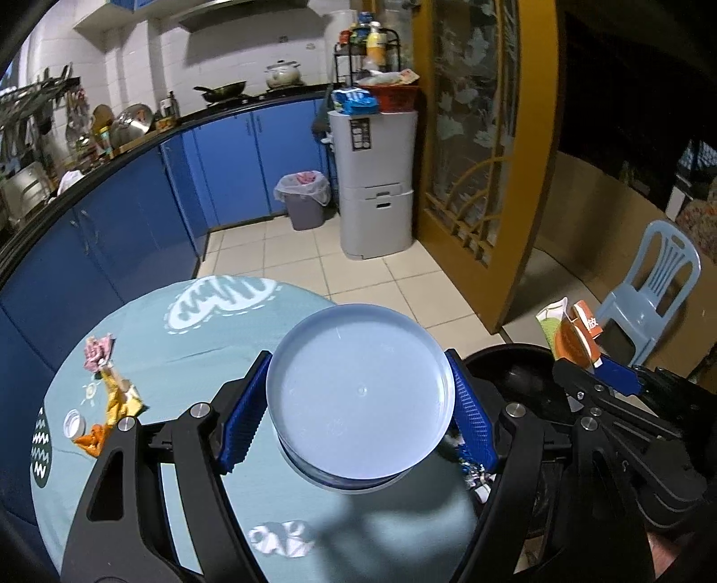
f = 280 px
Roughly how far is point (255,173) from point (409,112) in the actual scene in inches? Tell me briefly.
That's roughly 40.3 in.

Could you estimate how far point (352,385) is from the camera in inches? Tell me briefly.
It's roughly 3.7 in from the lens.

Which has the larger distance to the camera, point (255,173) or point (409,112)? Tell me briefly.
Point (255,173) is deeper.

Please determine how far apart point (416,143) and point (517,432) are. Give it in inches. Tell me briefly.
Best guess: 51.2 in.

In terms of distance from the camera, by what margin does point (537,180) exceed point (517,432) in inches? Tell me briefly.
Depth difference is 20.1 in.

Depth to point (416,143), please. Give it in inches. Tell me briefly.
The depth is 44.5 in.

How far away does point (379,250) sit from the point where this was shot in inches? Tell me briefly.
It's 53.5 in away.

